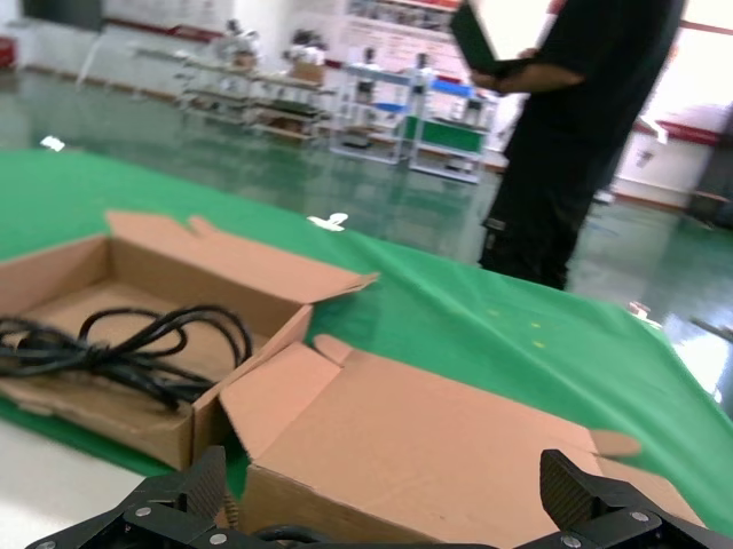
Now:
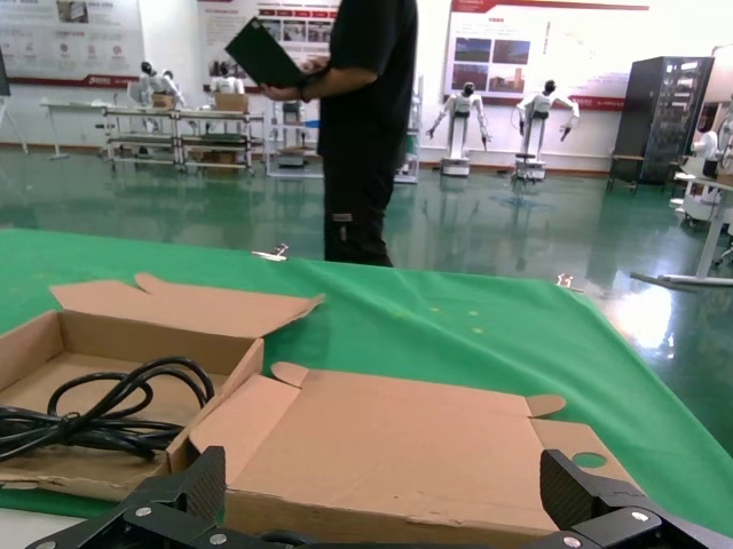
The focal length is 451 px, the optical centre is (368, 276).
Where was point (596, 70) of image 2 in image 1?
[692, 97]
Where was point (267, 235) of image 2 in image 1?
[319, 208]
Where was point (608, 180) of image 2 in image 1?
[682, 216]
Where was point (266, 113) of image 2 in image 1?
[339, 88]
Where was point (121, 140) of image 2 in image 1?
[197, 92]
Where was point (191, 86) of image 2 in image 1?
[272, 50]
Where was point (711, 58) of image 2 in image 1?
out of view
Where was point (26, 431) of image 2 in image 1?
[53, 352]
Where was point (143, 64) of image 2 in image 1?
[230, 22]
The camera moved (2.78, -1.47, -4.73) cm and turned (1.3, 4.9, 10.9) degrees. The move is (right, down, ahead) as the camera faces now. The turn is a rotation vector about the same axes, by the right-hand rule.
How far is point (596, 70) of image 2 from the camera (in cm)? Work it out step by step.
Match in image 1: (692, 97)
Lens distortion: small
Corrected for the turn = (692, 97) rotated by (-1.3, -4.9, -10.9) degrees = (599, 67)
Shift in x = 599 − 596 = 3 px, too small to triangulate
Depth by eye ≈ 571.1 cm
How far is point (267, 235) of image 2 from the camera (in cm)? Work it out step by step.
Match in image 1: (319, 208)
Lens distortion: small
Corrected for the turn = (319, 208) rotated by (-1.3, -4.9, -10.9) degrees = (269, 232)
Shift in y = 232 − 235 = -3 px, too small to triangulate
Depth by eye ≈ 347.9 cm
